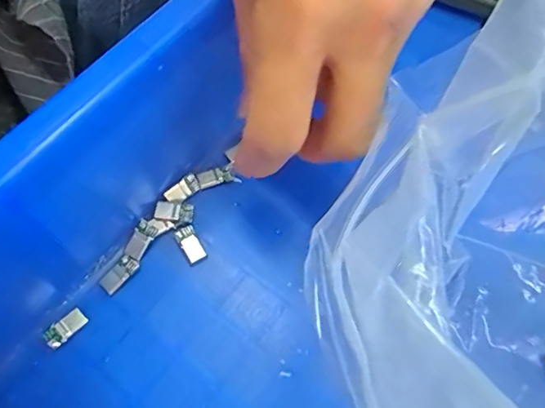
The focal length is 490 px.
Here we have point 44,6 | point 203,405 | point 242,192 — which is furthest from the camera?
point 44,6

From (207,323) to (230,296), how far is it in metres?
0.013

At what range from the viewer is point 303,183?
0.214 meters

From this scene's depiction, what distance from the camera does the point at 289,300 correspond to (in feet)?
0.616

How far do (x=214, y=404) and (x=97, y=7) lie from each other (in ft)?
0.681

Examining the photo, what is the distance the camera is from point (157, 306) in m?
0.187

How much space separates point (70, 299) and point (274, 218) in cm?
8.6

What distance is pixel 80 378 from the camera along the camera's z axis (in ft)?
0.574

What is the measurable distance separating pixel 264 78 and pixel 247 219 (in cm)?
7.6

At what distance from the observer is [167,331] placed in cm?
18.4

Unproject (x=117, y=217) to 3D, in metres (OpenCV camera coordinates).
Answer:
(-0.062, 0.005, 0.193)

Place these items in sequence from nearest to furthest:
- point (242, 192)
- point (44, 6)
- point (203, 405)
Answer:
point (203, 405) → point (242, 192) → point (44, 6)

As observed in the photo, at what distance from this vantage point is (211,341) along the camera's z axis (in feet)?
0.599

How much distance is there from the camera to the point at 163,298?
0.188 m

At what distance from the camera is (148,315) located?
186 mm

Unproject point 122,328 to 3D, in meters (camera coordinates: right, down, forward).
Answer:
(-0.057, 0.047, 0.183)

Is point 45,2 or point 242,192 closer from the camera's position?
point 242,192

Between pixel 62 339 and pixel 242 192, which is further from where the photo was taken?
pixel 242 192

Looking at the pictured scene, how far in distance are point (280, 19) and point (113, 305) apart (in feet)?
0.401

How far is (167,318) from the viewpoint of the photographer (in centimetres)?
18.6

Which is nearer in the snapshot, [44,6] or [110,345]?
[110,345]

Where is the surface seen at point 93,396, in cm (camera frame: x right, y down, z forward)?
(-6.4, 6.9, 17.3)

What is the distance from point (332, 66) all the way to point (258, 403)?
0.386 feet
